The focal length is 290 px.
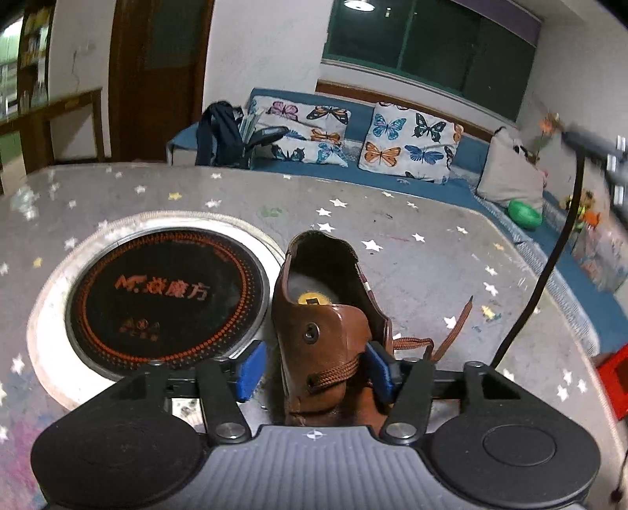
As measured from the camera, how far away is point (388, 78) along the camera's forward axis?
1.991m

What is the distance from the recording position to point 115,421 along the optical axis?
0.176 feet

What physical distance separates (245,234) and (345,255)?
18.3cm

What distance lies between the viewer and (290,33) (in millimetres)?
1392

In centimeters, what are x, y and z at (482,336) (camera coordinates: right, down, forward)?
(19.9, 7.1, 30.2)

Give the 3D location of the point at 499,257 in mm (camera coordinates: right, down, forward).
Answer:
(338, -35, 461)

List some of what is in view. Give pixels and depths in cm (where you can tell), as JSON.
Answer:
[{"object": "brown leather shoe", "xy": [325, 333], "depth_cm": 15.6}, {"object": "grey starred table", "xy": [412, 242], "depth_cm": 43.4}, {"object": "round black induction plate", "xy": [164, 294], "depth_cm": 27.9}, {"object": "brown lace", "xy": [424, 345]}, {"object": "black cable", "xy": [550, 267]}]

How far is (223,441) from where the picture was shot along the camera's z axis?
58 mm

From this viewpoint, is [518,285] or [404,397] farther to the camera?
[518,285]

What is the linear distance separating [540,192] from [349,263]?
2.292 m

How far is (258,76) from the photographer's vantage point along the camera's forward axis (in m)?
1.590

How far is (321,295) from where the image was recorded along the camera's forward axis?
27.2 cm

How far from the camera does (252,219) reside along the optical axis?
0.404 meters

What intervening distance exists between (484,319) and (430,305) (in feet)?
0.268

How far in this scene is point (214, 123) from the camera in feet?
3.595

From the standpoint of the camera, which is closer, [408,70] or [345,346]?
[345,346]

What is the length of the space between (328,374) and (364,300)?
97 millimetres

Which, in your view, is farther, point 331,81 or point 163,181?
point 331,81
